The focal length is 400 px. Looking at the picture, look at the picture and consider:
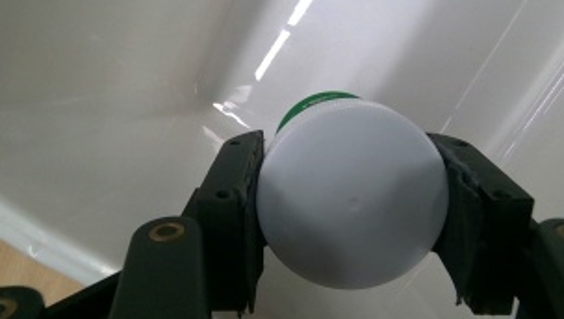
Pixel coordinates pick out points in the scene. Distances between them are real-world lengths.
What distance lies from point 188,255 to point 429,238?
5.3 centimetres

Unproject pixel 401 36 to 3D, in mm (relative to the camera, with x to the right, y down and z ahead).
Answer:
(55, -57, 182)

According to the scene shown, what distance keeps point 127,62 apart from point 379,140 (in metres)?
0.102

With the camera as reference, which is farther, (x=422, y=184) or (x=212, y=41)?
(x=212, y=41)

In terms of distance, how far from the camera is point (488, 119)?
0.604ft

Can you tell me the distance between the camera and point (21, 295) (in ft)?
0.206

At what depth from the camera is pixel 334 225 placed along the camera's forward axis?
8.7cm

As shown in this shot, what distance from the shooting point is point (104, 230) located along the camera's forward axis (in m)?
0.093

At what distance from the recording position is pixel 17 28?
0.093m

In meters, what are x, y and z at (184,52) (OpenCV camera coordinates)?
(-0.044, -0.049, 0.187)

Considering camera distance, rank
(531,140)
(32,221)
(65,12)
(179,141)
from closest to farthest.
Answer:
(32,221) < (65,12) < (179,141) < (531,140)

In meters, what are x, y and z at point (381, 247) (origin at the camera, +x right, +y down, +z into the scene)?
(0.022, 0.020, 0.089)

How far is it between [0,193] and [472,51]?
181 millimetres

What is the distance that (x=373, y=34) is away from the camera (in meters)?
0.183

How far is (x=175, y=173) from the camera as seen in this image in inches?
5.29

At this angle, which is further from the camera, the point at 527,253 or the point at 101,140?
the point at 101,140

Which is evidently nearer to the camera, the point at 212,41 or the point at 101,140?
the point at 101,140

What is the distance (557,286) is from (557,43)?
6.19 inches

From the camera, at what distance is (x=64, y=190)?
3.81 inches

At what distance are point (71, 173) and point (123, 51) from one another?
0.057 m

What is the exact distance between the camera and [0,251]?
9.42 inches

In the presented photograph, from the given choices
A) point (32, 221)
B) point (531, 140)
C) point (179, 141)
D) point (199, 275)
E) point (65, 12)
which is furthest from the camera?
point (531, 140)

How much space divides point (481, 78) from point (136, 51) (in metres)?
0.149
